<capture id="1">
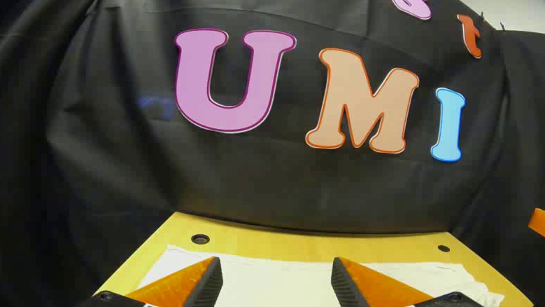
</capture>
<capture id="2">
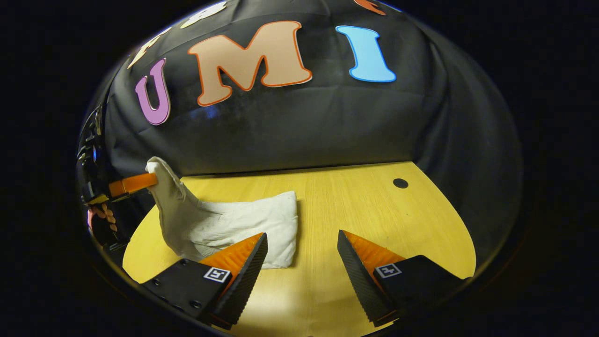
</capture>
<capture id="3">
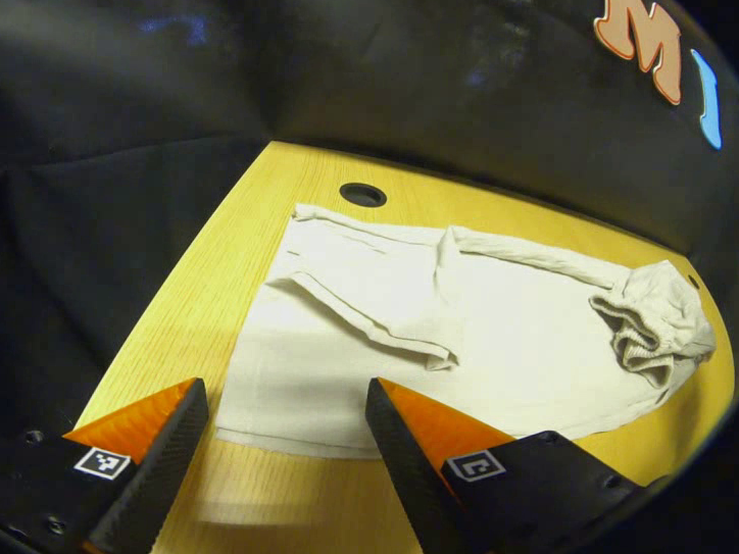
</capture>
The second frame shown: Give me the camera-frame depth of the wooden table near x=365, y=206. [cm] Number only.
38.0
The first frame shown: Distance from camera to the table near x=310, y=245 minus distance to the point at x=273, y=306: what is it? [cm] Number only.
23.1
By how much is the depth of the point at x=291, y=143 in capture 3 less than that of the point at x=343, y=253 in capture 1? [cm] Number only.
11.5
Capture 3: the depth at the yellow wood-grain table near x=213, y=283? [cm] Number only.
19.3
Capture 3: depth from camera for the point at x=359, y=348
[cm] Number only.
18.3
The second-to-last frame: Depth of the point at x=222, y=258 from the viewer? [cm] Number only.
8.7
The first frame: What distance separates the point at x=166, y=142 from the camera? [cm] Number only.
50.5
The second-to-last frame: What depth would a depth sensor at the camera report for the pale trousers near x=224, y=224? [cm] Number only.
31.3
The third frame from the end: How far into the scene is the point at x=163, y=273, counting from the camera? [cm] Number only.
34.1
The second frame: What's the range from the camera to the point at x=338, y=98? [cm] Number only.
40.3
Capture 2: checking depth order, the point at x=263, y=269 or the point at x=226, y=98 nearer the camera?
point at x=263, y=269
